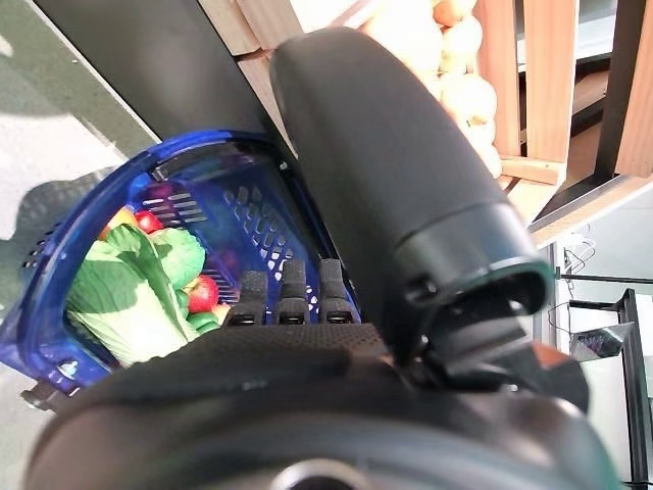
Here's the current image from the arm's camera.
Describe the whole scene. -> A black robotic hand or gripper fills much of the foreground, with a blue plastic basket of green and red produce on the left. At the upper right is a slatted wooden crate holding pale, rounded items in bright light. A grey floor shows at the left edge, and a dark frame and some wires are visible on the right.
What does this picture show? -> A black robot gripper is seen close up over a blue plastic basket holding leafy greens and other colourful produce, with a wooden crate nearby.
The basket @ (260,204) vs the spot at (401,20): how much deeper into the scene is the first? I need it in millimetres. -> Approximately 163 mm
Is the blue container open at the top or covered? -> It is open at the top.
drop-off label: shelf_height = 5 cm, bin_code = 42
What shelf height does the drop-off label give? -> 5 cm
